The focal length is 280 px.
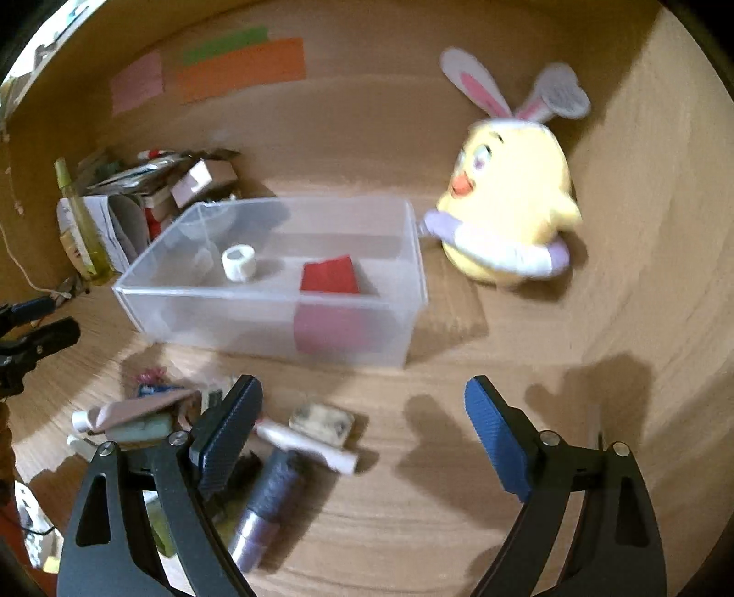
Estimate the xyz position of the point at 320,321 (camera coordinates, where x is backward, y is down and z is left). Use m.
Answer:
(-0.184, 0.011, 0.027)

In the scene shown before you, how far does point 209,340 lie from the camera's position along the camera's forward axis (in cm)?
21.8

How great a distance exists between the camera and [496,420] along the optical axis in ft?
0.27

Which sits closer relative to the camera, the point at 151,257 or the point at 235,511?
the point at 235,511

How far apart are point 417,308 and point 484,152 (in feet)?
0.56

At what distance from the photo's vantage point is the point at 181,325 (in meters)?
0.21

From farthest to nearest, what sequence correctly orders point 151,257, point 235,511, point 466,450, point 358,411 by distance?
point 151,257
point 358,411
point 466,450
point 235,511

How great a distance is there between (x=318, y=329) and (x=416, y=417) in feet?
0.31

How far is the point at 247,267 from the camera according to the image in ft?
0.94

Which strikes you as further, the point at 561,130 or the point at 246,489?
the point at 561,130

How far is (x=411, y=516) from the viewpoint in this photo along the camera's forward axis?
135mm

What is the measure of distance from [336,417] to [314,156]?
0.33 metres

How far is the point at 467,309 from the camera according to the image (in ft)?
0.88

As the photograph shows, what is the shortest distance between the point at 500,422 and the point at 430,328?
0.17 meters

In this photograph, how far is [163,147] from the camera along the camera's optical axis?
0.33m

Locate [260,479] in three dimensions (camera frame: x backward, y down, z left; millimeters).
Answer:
(-134, 101, 58)

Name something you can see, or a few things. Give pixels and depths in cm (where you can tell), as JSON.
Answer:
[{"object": "clear bin", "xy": [285, 302]}, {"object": "loose clutter", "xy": [275, 441], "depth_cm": 16.4}]

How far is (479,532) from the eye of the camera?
12.1cm
